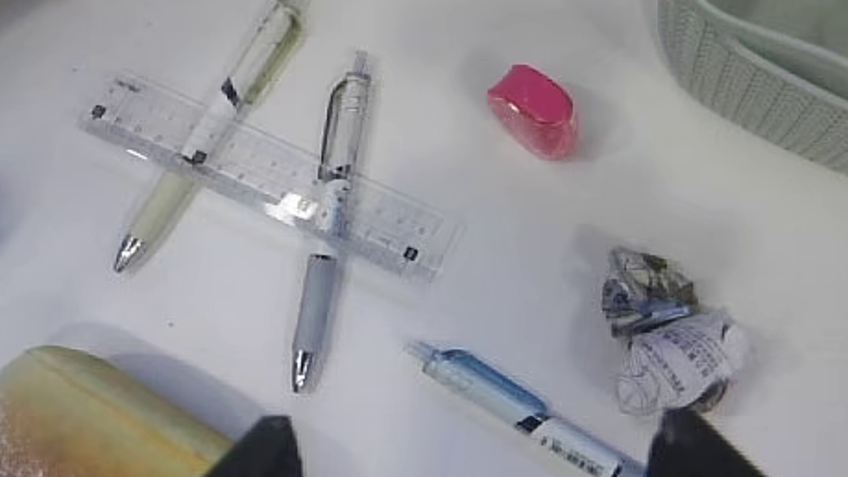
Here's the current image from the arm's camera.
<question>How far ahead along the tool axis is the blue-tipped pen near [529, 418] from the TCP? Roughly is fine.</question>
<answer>Something like 7 inches.</answer>
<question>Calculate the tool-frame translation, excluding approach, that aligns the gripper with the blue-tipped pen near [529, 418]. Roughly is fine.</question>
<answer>Move 1 inch right and 5 inches down.</answer>
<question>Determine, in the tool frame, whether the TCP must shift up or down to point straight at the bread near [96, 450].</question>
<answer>Go down.</answer>
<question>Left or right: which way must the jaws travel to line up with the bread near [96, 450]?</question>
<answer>Left, no doubt.</answer>
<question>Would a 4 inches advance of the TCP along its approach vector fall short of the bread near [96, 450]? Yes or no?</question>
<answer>yes</answer>
